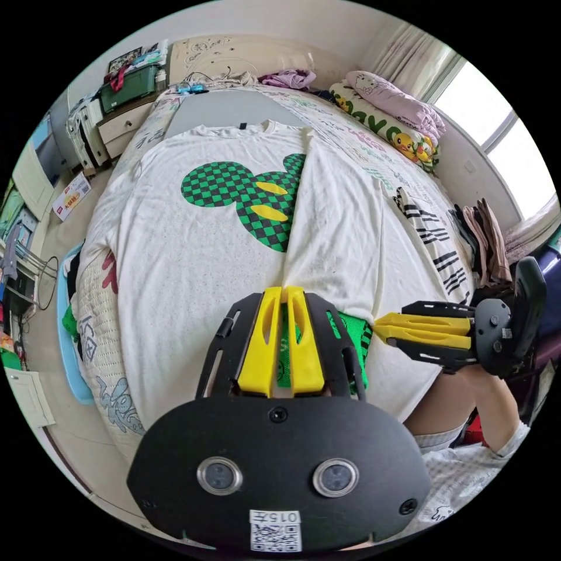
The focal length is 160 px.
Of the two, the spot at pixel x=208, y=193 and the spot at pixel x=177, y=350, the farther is the spot at pixel x=208, y=193.
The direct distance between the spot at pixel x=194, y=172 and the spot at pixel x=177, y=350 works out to 295 millimeters.
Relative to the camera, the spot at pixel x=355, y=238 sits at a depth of 250 millimeters.
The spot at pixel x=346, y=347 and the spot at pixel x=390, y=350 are 196 millimeters apart.
